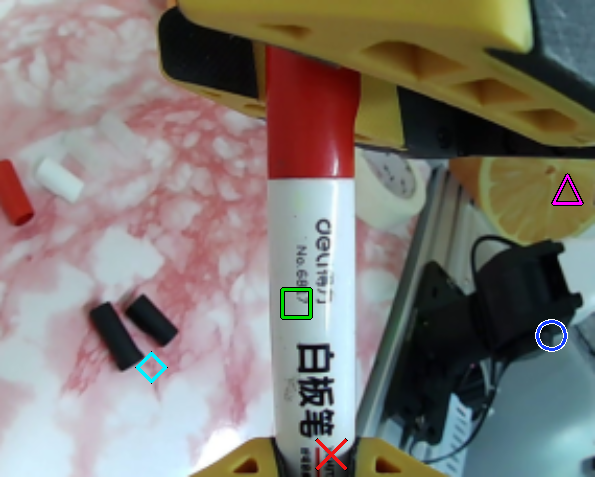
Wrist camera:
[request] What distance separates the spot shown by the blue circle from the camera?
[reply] about 316 millimeters
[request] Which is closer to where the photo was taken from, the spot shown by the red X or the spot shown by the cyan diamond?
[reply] the spot shown by the red X
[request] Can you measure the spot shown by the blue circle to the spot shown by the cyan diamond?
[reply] about 290 millimeters
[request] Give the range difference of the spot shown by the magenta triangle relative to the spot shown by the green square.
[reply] about 517 millimeters
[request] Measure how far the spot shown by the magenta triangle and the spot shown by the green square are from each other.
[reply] about 656 millimeters
